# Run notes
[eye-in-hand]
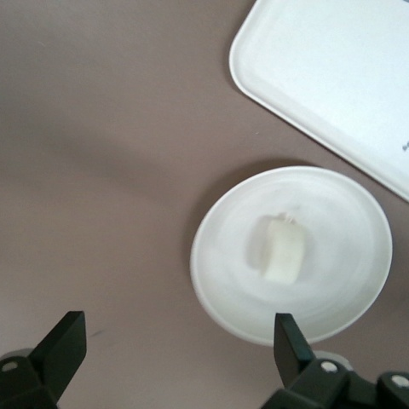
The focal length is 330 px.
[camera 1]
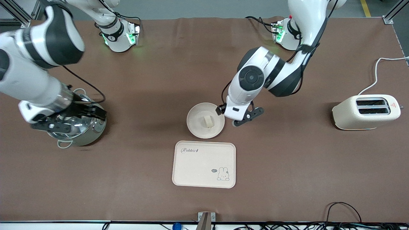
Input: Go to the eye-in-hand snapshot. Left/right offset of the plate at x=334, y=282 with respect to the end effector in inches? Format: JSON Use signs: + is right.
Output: {"right_in": 6.2}
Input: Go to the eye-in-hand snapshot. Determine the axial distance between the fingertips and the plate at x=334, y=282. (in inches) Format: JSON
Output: {"estimate_in": 7.7}
